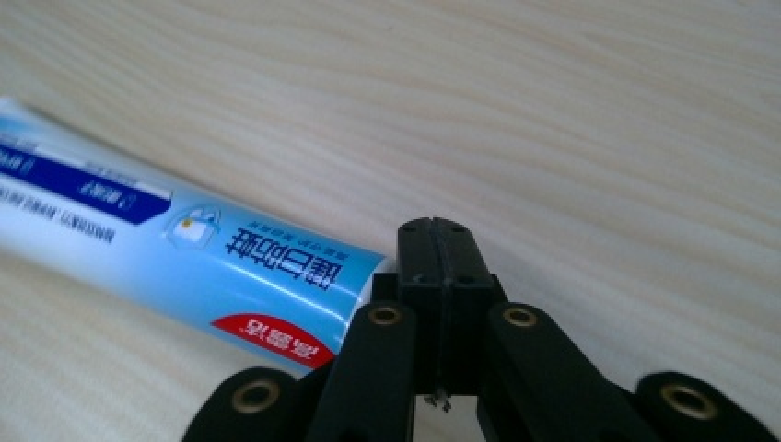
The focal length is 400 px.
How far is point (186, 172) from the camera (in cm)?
15.5
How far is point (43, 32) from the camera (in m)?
0.193
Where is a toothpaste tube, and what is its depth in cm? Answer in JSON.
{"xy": [258, 280], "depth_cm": 11.4}
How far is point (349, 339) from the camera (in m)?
0.065
